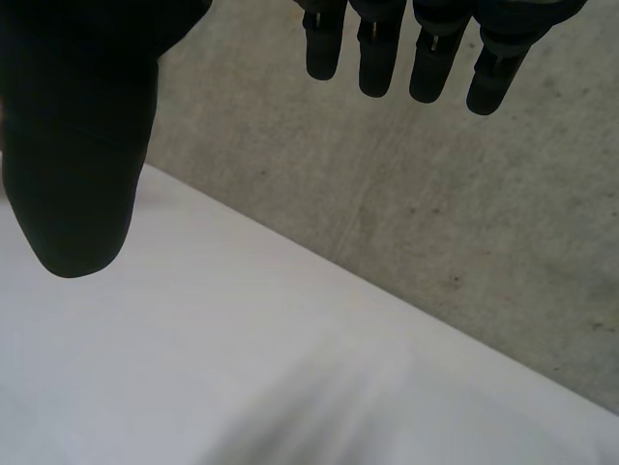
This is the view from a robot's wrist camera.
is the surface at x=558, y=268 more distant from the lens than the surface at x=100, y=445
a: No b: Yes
b
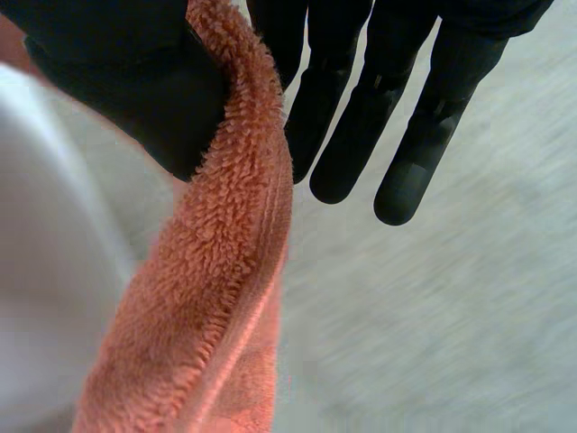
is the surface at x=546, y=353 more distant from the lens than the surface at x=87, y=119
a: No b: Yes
a
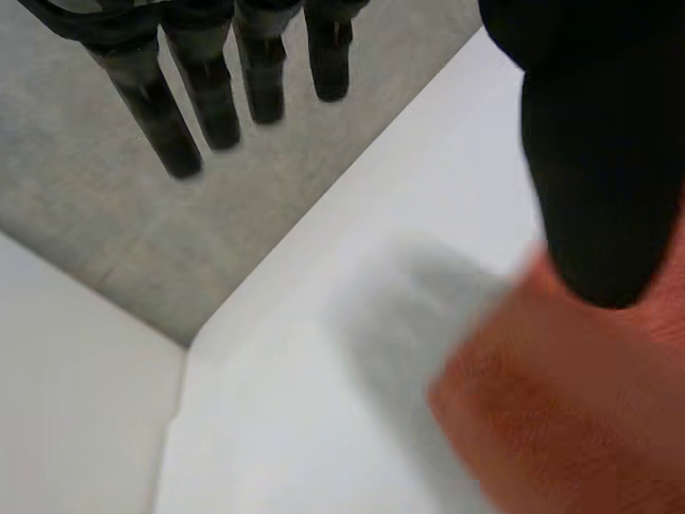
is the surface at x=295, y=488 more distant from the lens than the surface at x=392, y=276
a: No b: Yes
a
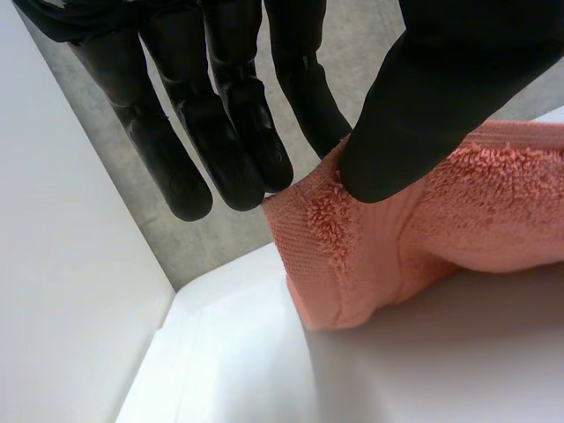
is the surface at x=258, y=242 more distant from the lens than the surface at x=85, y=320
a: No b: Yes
b
